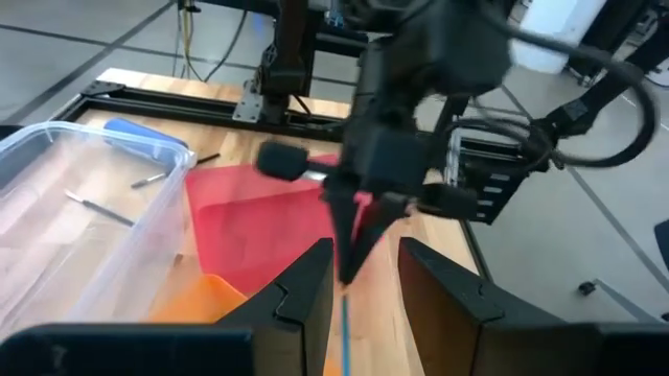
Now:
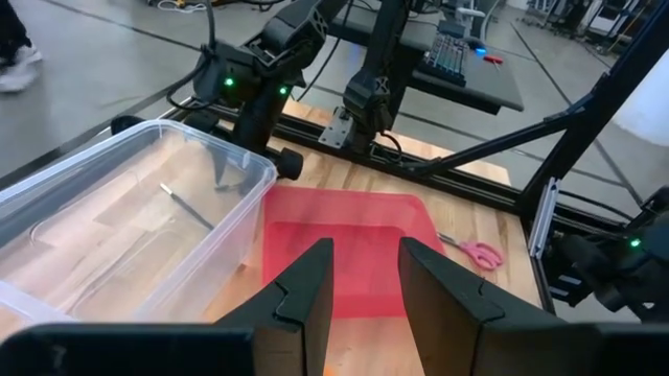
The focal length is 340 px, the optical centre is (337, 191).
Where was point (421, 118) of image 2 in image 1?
[333, 80]
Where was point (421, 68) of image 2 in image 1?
[324, 29]
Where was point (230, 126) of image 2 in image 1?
[133, 118]
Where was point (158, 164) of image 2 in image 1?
[59, 173]
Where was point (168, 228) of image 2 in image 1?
[88, 236]
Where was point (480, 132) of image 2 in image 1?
hidden
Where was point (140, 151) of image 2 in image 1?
[31, 162]
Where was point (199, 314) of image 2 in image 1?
[143, 313]
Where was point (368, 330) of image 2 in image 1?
hidden
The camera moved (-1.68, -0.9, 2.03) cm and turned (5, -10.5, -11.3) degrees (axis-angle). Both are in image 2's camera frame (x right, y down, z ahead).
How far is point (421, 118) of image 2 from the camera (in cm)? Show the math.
In image 1: (333, 80)
Lens distortion: small
Corrected for the turn = (333, 80) rotated by (-5, 10.5, 11.3) degrees = (414, 117)
Shift in x = 414 - 421 = -7 px, too small to triangulate
Estimated depth: about 290.7 cm
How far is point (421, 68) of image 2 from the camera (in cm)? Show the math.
In image 1: (324, 29)
Lens distortion: small
Corrected for the turn = (324, 29) rotated by (-5, 10.5, 11.3) degrees = (414, 68)
Shift in x = 414 - 421 = -7 px, too small to triangulate
Estimated depth: about 104.2 cm
